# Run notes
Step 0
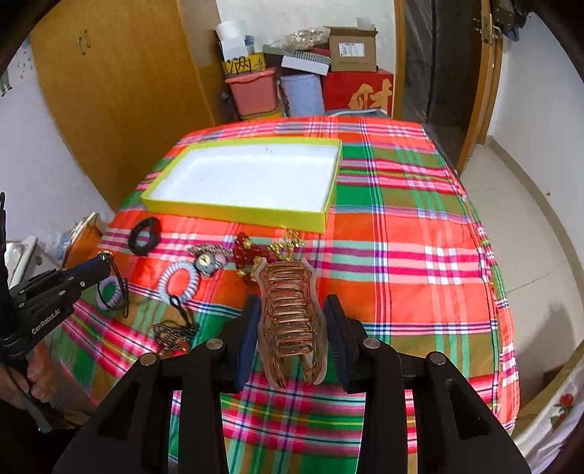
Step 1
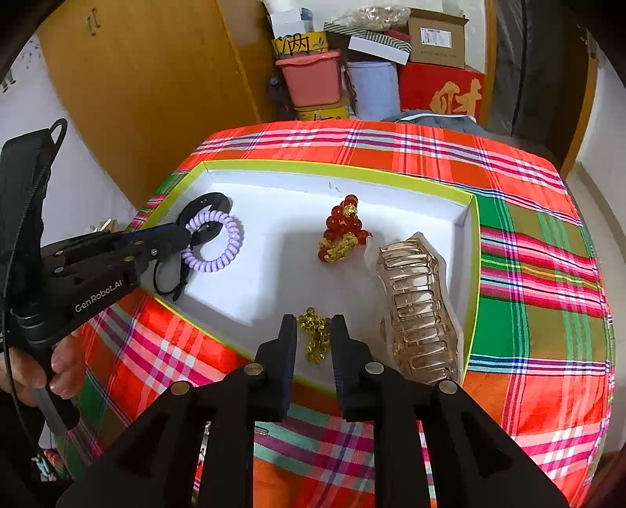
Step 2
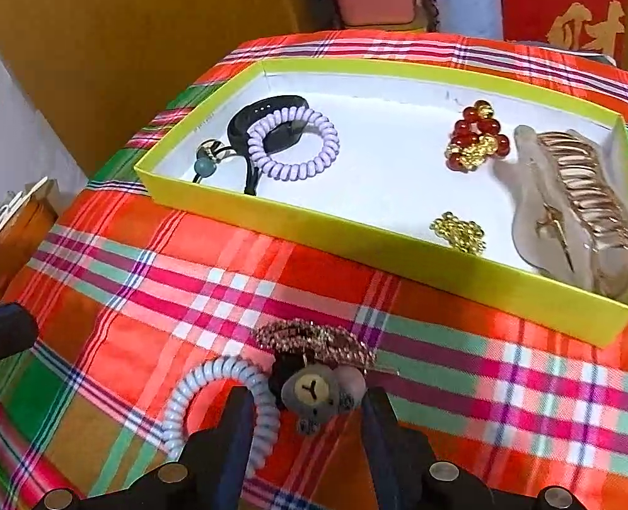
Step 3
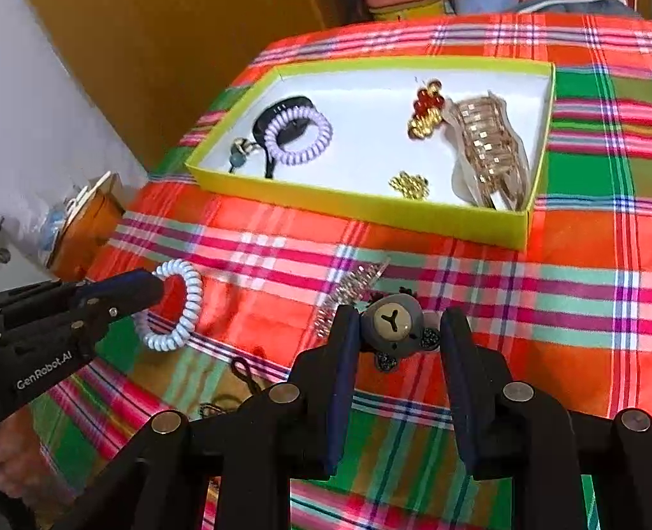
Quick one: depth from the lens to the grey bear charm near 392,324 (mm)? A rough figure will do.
120 mm.
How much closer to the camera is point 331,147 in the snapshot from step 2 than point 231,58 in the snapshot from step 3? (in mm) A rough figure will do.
608 mm.
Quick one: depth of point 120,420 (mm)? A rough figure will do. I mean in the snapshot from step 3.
241 mm.
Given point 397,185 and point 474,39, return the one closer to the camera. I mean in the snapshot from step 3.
Point 397,185.
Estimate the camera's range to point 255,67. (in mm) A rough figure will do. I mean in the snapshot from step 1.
524 mm.
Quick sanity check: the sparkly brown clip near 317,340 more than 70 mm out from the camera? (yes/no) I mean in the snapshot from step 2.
Yes.
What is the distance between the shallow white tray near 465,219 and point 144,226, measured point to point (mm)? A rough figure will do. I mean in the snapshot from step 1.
291 mm.
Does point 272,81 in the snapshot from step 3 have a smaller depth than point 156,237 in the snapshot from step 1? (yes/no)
No.
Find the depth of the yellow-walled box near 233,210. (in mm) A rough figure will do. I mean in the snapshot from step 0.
245 mm.
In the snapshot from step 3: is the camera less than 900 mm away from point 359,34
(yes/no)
Yes.
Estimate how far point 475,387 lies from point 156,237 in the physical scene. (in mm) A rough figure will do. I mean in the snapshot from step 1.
235 mm.
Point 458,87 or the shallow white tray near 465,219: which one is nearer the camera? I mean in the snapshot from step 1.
The shallow white tray near 465,219.
